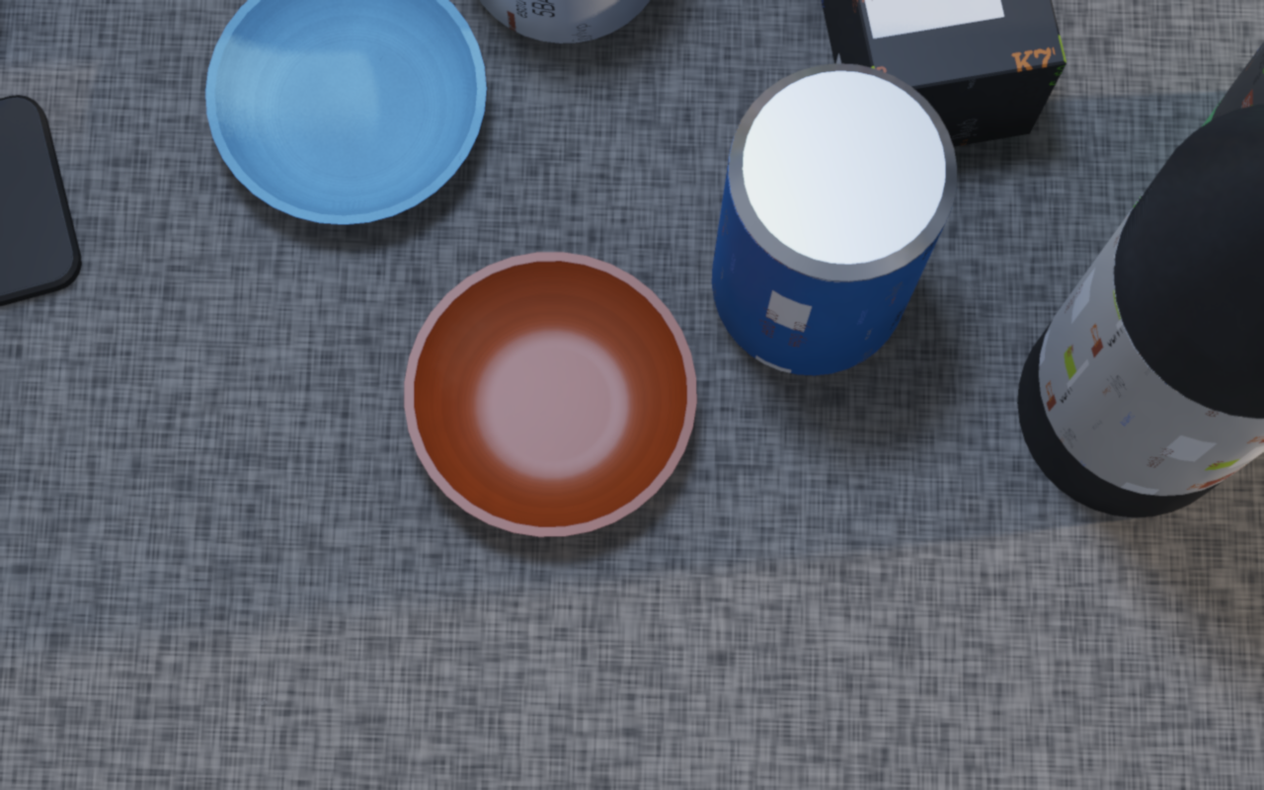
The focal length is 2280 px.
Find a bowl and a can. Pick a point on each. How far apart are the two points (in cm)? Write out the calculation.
Bowl: pixel (550, 394), depth: about 75.7 cm
Can: pixel (829, 216), depth: about 64.9 cm
Offset across the image: about 9.7 cm
Depth offset = 75.7 - 64.9 = 10.8 cm
Distance = sqrt(offset across the image^2 + depth offset^2) = sqrt(9.7^2 + 10.8^2) = 14.5 cm
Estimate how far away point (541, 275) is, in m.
0.754
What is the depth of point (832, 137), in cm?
65.4
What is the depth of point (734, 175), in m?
0.654
